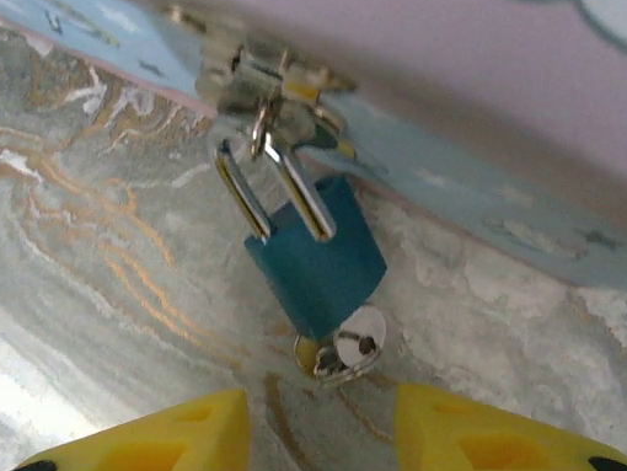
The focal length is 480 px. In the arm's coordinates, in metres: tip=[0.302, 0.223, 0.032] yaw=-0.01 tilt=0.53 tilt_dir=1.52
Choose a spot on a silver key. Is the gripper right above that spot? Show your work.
Silver key: pixel (354, 343)
Going straight down, the gripper lands at: (319, 388)
Error right in the picture ≈ 0.008 m
Error up in the picture ≈ 0.010 m
Picture right, in the arm's axes = (cos(yaw), sin(yaw)) = (cos(-0.01), sin(-0.01)) = (1.000, -0.010)
Picture up, in the arm's axes = (-sin(yaw), cos(yaw)) = (0.010, 1.000)
Move = error right × picture right + error up × picture up = 0.008 × (1.000, -0.010) + 0.010 × (0.010, 1.000) = (0.008, 0.010) m
Goal = tip + move = (0.302, 0.223) + (0.008, 0.010) = (0.310, 0.233) m
Length of the move = √(0.008² + 0.010²) = 0.013 m
Lined up (within 0.02 m)? 0.013 < 0.02, so yes
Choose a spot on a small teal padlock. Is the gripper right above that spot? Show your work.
Small teal padlock: pixel (315, 255)
Going straight down, the gripper lands at: (319, 388)
Error right in the picture ≈ -0.001 m
Error up in the picture ≈ 0.030 m
Picture right, in the arm's axes = (cos(yaw), sin(yaw)) = (cos(-0.01), sin(-0.01)) = (1.000, -0.010)
Picture up, in the arm's axes = (-sin(yaw), cos(yaw)) = (0.010, 1.000)
Move = error right × picture right + error up × picture up = -0.001 × (1.000, -0.010) + 0.030 × (0.010, 1.000) = (-0.001, 0.030) m
Goal = tip + move = (0.302, 0.223) + (-0.001, 0.030) = (0.301, 0.253) m
Length of the move = √((-0.001)² + 0.030²) = 0.030 m
Lined up (within 0.02 m)? 0.030 ≥ 0.02, so no
